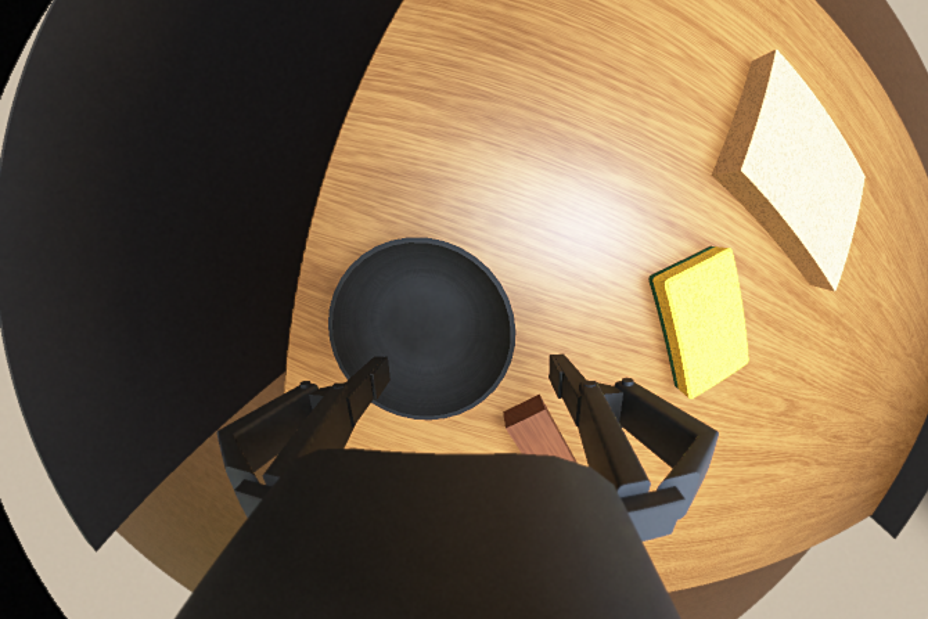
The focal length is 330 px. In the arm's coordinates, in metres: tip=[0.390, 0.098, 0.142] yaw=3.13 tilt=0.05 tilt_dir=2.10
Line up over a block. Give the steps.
Block: at (536, 429)
Where the gripper would land: (470, 328)
Gap right in the picture ≈ 0.043 m
Gap up in the picture ≈ -0.071 m
Picture right, in the arm's axes = (cos(yaw), sin(yaw)) = (cos(3.13), sin(3.13)) = (-1.000, 0.012)
Picture up, in the arm's axes = (-sin(yaw), cos(yaw)) = (-0.012, -1.000)
Move = gap right × picture right + gap up × picture up = 0.043 × (-1.000, 0.012) + (-0.071) × (-0.012, -1.000) = (-0.042, 0.072) m
Target = tip + move = (0.390, 0.098) + (-0.042, 0.072) = (0.348, 0.170) m
Distance to move = √((-0.042)² + 0.072²) = 0.083 m
Lined up already (within 0.02 m)? 0.083 ≥ 0.02, so no
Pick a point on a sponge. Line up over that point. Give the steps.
Sponge: at (701, 319)
Where the gripper would land: (470, 328)
Gap right in the picture ≈ 0.162 m
Gap up in the picture ≈ 0.007 m
Picture right, in the arm's axes = (cos(yaw), sin(yaw)) = (cos(3.13), sin(3.13)) = (-1.000, 0.012)
Picture up, in the arm's axes = (-sin(yaw), cos(yaw)) = (-0.012, -1.000)
Move = gap right × picture right + gap up × picture up = 0.162 × (-1.000, 0.012) + 0.007 × (-0.012, -1.000) = (-0.162, -0.005) m
Target = tip + move = (0.390, 0.098) + (-0.162, -0.005) = (0.228, 0.093) m
Distance to move = √((-0.162)² + (-0.005)²) = 0.162 m
Lined up already (within 0.02 m)? 0.162 ≥ 0.02, so no
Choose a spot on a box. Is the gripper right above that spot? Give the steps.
Box: at (792, 171)
Where the gripper would land: (470, 328)
Gap right in the picture ≈ 0.253 m
Gap up in the picture ≈ 0.126 m
Picture right, in the arm's axes = (cos(yaw), sin(yaw)) = (cos(3.13), sin(3.13)) = (-1.000, 0.012)
Picture up, in the arm's axes = (-sin(yaw), cos(yaw)) = (-0.012, -1.000)
Move = gap right × picture right + gap up × picture up = 0.253 × (-1.000, 0.012) + 0.126 × (-0.012, -1.000) = (-0.255, -0.123) m
Target = tip + move = (0.390, 0.098) + (-0.255, -0.123) = (0.135, -0.025) m
Distance to move = √((-0.255)² + (-0.123)²) = 0.283 m
Lined up (within 0.02 m)? 0.283 ≥ 0.02, so no
